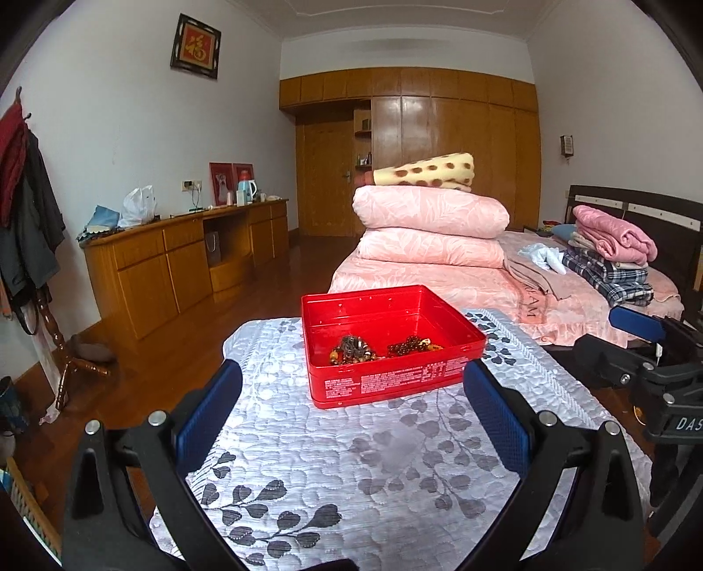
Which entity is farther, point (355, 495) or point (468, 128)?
point (468, 128)

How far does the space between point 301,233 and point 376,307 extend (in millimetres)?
4005

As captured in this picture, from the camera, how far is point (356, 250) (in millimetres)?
1226

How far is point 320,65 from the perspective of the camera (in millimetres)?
2858

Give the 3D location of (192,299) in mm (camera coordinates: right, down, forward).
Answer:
(-1099, 74, 1606)

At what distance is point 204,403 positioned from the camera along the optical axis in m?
0.076

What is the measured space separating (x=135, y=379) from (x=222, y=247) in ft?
5.046

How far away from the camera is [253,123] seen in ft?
8.907

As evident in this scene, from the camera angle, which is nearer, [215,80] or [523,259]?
[523,259]

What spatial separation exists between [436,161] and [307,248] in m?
2.532

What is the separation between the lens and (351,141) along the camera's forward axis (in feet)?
11.925

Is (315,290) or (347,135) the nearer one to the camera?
(315,290)

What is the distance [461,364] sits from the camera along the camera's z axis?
341mm

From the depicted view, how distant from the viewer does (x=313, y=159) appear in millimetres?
3883

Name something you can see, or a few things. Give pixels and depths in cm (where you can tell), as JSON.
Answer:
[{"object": "grey leaf-patterned quilted cover", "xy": [333, 466], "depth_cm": 23.6}, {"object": "dark red beaded strand", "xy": [413, 345]}, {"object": "open rectangular red tin box", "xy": [391, 346], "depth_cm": 43.5}, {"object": "brown-and-amber beaded bracelet", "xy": [351, 349]}]

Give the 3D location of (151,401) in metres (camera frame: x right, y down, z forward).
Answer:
(-0.870, 0.484, 0.848)

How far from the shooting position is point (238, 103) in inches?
92.22

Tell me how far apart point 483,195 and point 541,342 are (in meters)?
2.830
